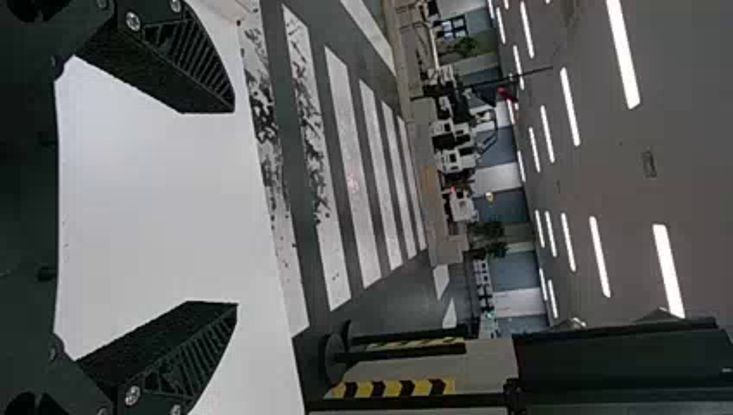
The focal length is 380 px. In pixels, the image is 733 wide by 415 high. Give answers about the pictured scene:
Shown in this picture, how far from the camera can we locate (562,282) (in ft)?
30.651

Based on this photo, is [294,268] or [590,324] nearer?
[294,268]

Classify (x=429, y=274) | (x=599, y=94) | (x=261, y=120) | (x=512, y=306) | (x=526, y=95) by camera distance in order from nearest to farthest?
(x=261, y=120), (x=599, y=94), (x=429, y=274), (x=526, y=95), (x=512, y=306)

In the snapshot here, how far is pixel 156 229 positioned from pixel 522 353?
146.3cm

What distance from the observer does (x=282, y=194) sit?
2.283 meters

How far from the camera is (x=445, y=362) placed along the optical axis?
2532 mm

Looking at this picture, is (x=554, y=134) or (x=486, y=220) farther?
(x=486, y=220)

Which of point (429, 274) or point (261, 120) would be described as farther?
point (429, 274)

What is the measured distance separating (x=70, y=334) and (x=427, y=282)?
19.450 feet

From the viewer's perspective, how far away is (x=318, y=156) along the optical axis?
9.526 ft

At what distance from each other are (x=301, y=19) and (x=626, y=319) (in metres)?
5.382

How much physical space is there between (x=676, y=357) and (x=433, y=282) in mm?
5268

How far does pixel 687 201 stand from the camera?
302.8cm

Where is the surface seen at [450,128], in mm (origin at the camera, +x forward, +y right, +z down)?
(9244, 1916, -1898)

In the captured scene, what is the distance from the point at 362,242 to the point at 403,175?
2.499 meters

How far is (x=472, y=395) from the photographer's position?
57.65 inches

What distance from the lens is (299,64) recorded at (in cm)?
284.8

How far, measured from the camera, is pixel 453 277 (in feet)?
30.181

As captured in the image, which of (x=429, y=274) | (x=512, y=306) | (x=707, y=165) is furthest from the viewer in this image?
(x=512, y=306)

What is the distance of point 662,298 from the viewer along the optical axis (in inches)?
149.68

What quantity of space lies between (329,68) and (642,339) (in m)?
3.057

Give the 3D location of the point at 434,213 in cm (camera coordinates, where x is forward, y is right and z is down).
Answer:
(711.8, 117.8, 14.6)

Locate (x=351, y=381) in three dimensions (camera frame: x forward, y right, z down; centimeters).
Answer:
(246.0, -13.6, 115.4)
